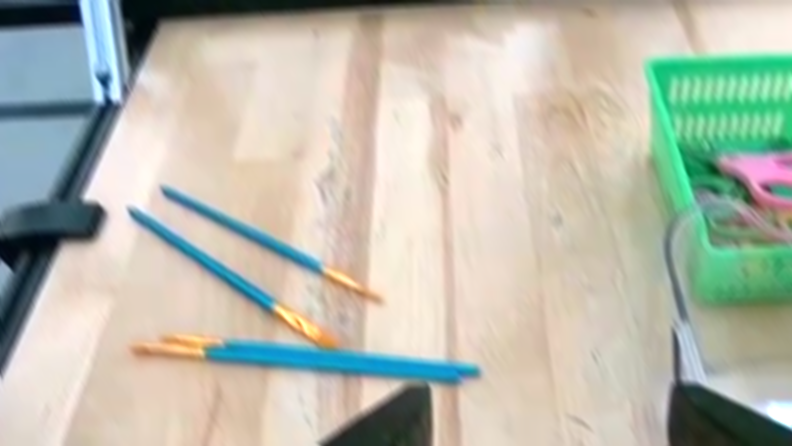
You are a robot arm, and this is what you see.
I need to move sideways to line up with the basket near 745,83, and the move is 6 inches right.
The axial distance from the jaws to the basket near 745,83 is 12 inches.
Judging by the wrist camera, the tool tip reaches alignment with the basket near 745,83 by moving up.
